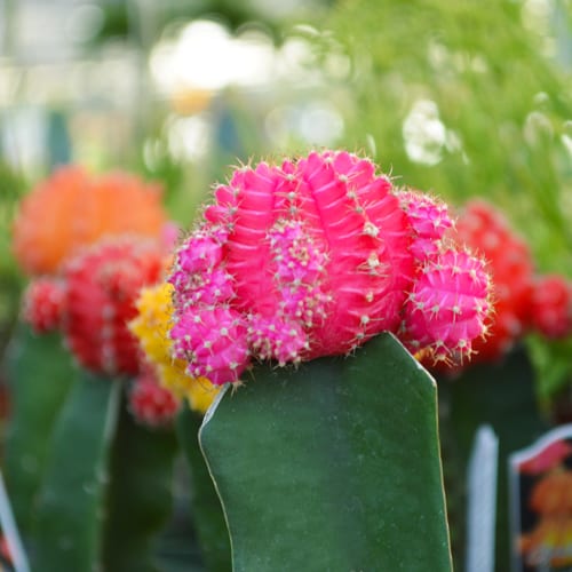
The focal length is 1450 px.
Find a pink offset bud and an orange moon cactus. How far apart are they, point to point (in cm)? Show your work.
Pink offset bud: pixel (447, 306), depth: about 22.3 cm
Orange moon cactus: pixel (81, 215), depth: about 40.7 cm
Gap in the image plane: about 8.5 cm
Depth gap = 40.7 - 22.3 = 18.4 cm
Straight-line distance = sqrt(gap in the image plane^2 + depth gap^2) = sqrt(8.5^2 + 18.4^2) = 20.3 cm
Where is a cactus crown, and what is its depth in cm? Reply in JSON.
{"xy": [317, 270], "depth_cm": 21.9}
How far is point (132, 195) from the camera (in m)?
0.407
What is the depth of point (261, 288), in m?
0.223
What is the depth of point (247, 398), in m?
0.222
